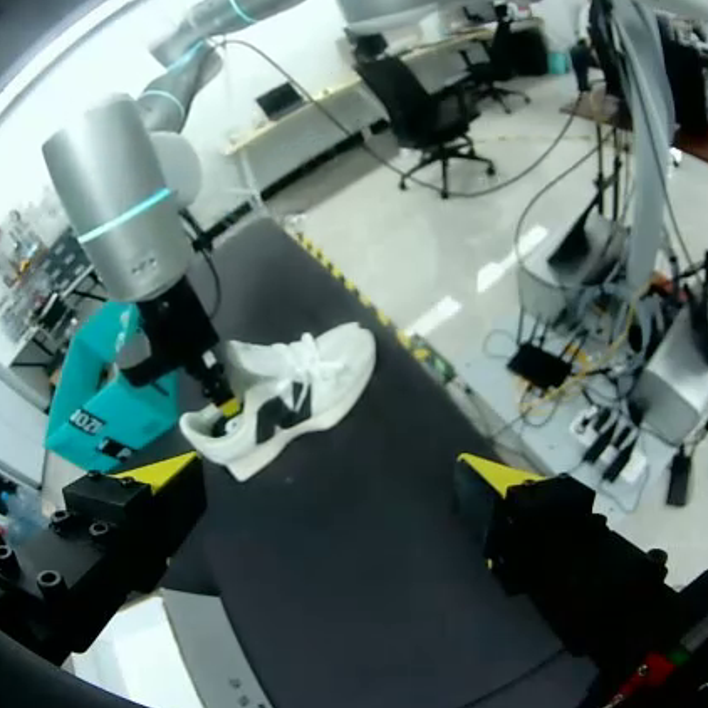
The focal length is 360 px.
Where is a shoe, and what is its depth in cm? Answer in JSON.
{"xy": [306, 383], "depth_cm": 44.6}
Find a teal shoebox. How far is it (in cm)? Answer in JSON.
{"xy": [101, 420], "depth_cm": 54.3}
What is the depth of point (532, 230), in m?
1.544
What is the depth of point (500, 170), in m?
1.995
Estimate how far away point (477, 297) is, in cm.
145.1
